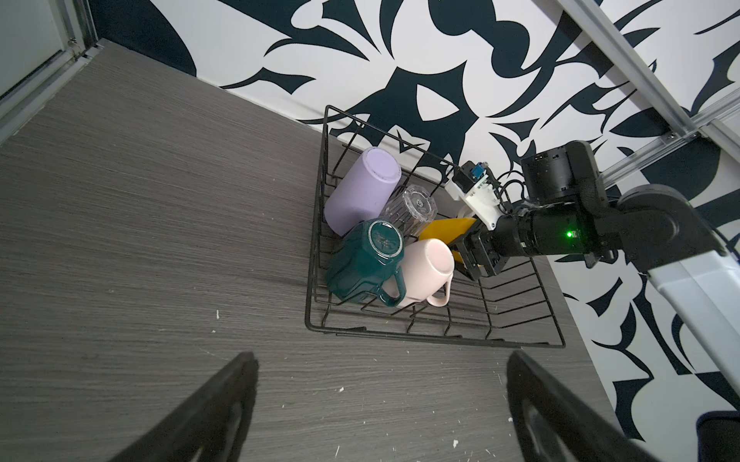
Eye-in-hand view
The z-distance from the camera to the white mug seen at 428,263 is 343 millimetres.
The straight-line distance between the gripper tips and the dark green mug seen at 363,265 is 211 millimetres.
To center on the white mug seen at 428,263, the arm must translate right.
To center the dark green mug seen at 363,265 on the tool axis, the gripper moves 16 millimetres left and 92 millimetres down.
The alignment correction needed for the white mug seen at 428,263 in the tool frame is 68 millimetres right and 114 millimetres down.
